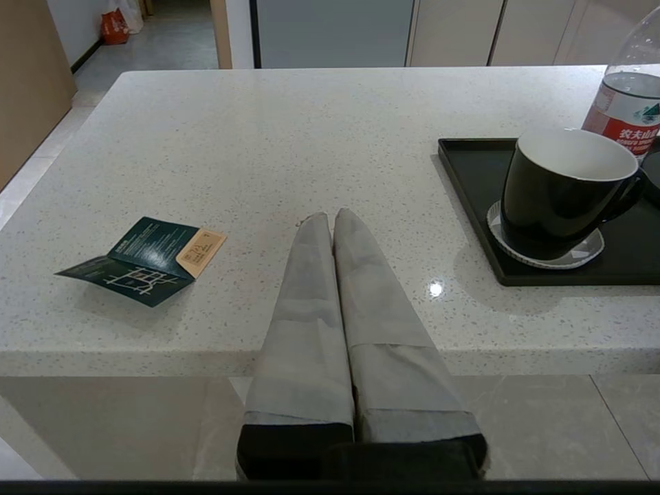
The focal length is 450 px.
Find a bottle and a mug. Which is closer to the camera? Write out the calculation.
Bottle: pixel (648, 73), depth ≈ 39.2 cm
Mug: pixel (575, 183), depth ≈ 34.0 cm
Comparison: 34.0 < 39.2
Answer: mug
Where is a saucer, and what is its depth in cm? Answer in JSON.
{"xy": [587, 249], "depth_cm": 41.3}
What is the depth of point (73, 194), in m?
0.502
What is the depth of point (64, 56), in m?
2.776
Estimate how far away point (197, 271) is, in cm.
40.7
